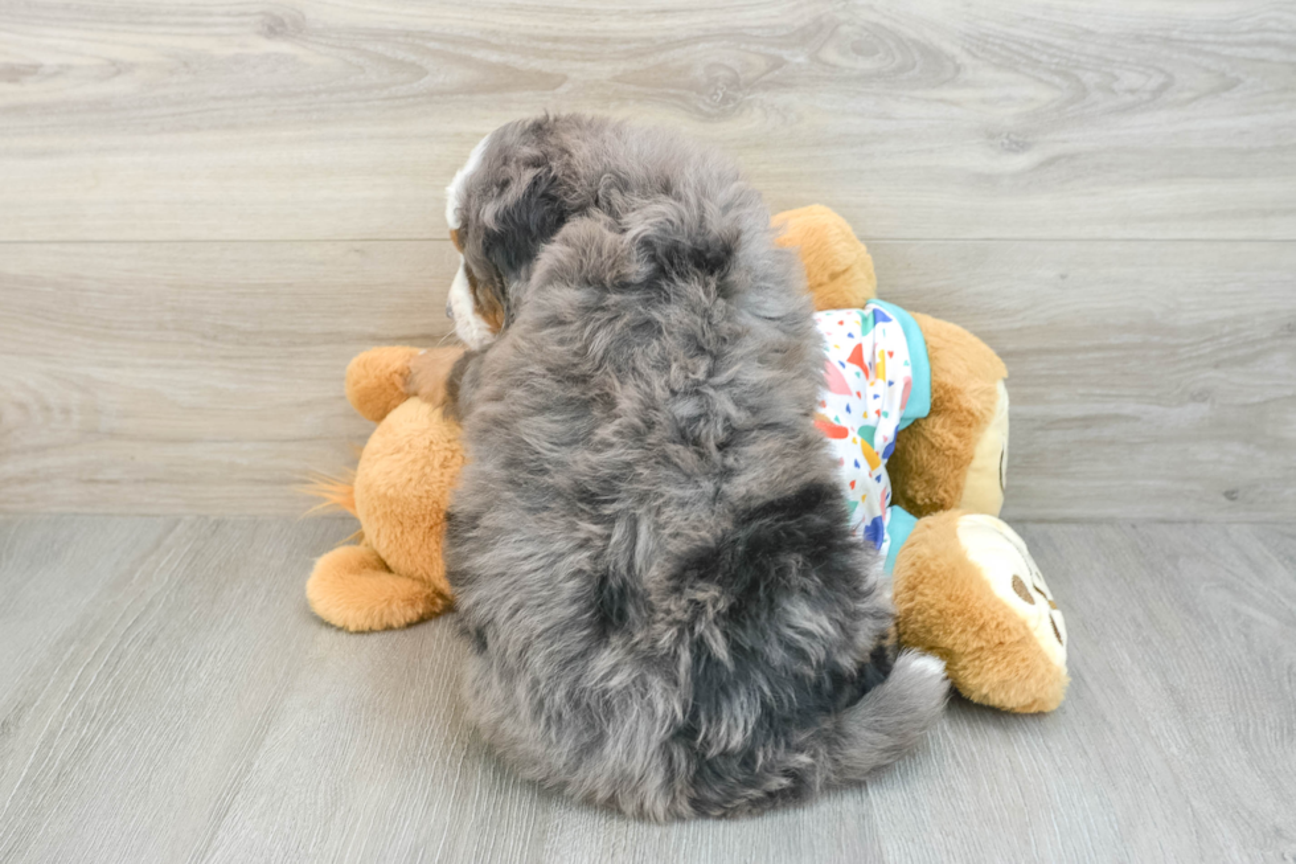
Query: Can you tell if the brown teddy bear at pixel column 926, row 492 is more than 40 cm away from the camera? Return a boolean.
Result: True
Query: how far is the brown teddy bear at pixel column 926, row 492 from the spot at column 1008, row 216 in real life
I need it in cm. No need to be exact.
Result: 14 cm
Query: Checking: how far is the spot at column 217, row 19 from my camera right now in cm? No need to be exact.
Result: 62 cm
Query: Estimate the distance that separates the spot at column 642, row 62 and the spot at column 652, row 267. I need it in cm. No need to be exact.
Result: 17 cm
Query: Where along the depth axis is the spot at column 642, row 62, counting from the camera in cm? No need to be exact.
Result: 61 cm
